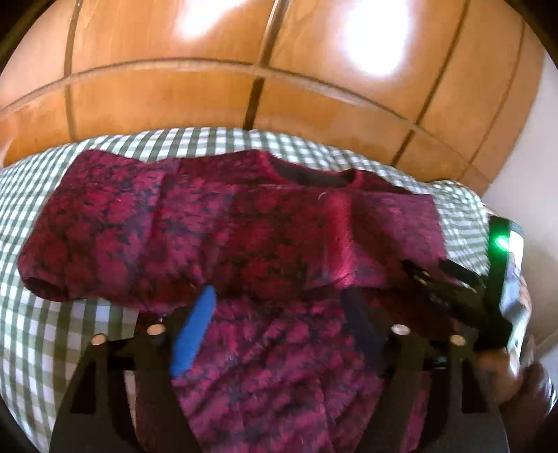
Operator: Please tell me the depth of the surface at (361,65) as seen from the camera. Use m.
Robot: The depth is 0.289 m.
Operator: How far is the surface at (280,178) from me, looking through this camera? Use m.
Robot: It's roughly 0.267 m from the lens.
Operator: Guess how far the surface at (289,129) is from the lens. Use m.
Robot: Around 0.383 m.
